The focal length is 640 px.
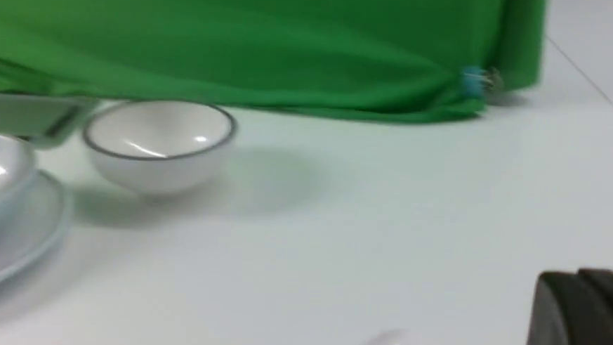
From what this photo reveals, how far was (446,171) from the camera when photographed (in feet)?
1.85

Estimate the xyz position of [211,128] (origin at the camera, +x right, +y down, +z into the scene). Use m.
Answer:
(-0.078, -0.036, 0.525)

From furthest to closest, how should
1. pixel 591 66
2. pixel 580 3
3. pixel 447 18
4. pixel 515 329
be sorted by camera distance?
pixel 580 3 → pixel 591 66 → pixel 447 18 → pixel 515 329

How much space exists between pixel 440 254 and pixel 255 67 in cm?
30.8

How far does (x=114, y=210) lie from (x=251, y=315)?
0.532 feet

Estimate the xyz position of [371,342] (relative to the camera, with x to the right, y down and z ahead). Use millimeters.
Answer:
(36, 93, 349)

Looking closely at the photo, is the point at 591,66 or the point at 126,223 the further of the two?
the point at 591,66

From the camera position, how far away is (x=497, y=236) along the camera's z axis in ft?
1.56

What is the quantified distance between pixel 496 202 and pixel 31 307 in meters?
0.35

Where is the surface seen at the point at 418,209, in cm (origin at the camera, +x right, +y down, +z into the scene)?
(9.0, 3.0, 50.6)

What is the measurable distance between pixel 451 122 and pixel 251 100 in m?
0.21

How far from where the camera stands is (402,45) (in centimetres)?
64.8

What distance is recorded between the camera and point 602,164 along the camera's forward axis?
0.59 m

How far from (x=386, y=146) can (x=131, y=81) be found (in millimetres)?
275

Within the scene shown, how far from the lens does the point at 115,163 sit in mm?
455

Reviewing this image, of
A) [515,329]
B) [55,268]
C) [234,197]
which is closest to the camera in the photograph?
[515,329]

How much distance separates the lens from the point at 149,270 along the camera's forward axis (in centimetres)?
42.9

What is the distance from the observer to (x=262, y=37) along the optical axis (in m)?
0.65

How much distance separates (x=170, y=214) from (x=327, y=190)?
0.418 ft

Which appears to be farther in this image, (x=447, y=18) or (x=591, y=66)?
(x=591, y=66)

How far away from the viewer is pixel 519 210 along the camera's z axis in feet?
1.67

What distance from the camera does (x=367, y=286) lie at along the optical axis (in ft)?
1.37
